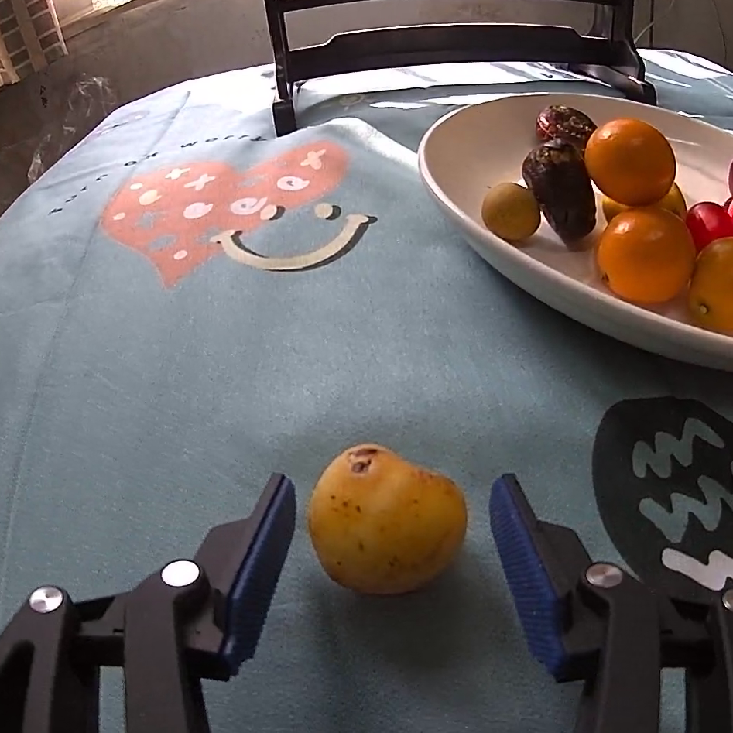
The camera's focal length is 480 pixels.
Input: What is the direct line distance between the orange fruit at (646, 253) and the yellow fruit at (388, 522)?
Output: 13.0 centimetres
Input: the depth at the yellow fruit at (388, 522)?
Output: 10.2 centimetres
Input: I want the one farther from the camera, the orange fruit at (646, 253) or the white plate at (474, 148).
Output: the white plate
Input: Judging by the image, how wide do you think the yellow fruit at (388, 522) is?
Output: 3.7 centimetres
